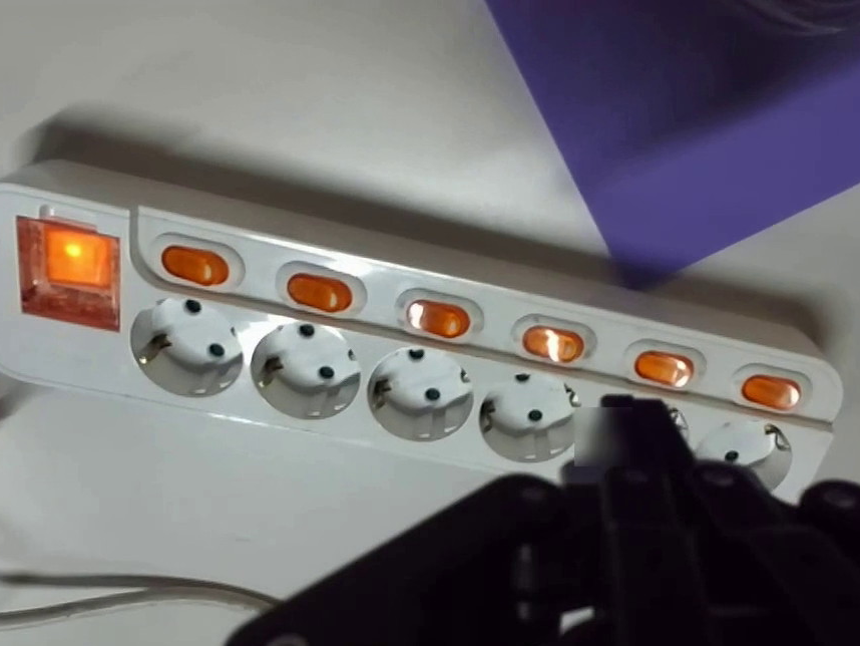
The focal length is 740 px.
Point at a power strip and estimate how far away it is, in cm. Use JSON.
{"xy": [163, 294], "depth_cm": 25.1}
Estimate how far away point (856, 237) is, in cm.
28.5
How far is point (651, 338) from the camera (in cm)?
26.6
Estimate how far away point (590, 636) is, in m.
0.09
